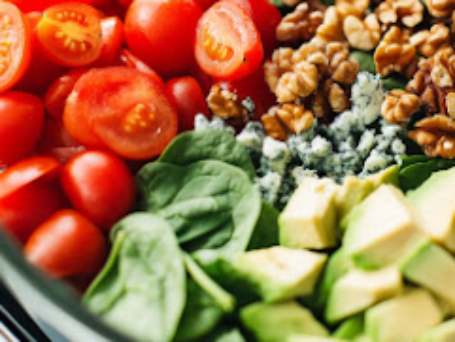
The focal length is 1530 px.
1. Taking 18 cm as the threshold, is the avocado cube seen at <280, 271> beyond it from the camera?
yes
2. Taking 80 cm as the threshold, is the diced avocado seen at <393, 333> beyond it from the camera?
no
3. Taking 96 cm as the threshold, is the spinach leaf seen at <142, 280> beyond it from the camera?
no
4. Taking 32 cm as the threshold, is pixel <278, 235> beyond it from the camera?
yes
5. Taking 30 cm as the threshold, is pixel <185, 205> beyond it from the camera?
yes
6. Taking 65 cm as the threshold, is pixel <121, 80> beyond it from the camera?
no
